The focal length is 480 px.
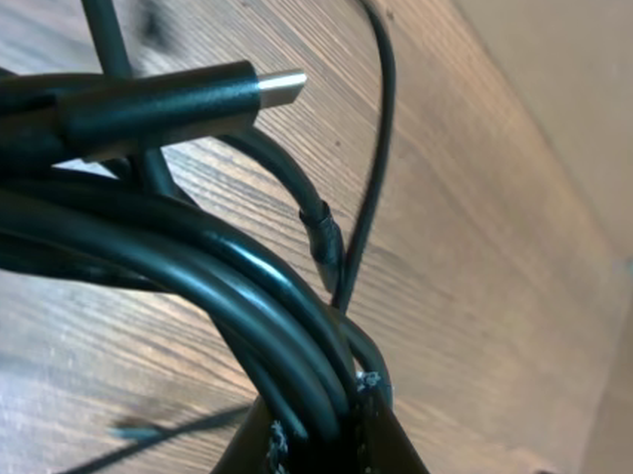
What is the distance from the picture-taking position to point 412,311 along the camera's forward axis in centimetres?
49.1

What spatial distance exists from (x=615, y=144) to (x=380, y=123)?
0.337m

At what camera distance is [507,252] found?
23.19 inches

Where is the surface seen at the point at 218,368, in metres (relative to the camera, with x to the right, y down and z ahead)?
(-0.073, 0.098, 0.362)

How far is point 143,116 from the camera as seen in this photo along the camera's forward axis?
0.244 ft

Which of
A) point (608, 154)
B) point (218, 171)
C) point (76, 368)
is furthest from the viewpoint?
point (608, 154)

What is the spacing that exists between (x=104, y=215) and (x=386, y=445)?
0.054 m

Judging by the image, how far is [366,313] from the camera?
0.450m

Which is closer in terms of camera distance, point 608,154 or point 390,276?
point 390,276

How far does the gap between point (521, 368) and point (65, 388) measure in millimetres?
553

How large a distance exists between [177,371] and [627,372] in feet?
2.649

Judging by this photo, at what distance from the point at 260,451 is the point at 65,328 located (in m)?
0.273

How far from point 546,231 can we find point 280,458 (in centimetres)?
65.6

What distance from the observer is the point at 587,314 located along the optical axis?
0.754 meters

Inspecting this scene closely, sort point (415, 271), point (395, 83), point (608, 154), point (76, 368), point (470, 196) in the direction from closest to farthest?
1. point (76, 368)
2. point (395, 83)
3. point (415, 271)
4. point (470, 196)
5. point (608, 154)

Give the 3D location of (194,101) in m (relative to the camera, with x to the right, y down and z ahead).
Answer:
(-0.019, -0.021, 0.076)

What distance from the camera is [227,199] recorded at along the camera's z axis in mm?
352

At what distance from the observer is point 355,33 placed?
0.409 m

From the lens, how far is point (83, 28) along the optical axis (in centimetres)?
28.5

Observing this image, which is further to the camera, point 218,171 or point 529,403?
point 529,403

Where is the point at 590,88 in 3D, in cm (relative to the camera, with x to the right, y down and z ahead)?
(29.7, -16.1, 51.0)

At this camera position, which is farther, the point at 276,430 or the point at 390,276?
the point at 390,276

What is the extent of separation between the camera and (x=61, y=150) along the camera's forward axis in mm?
74
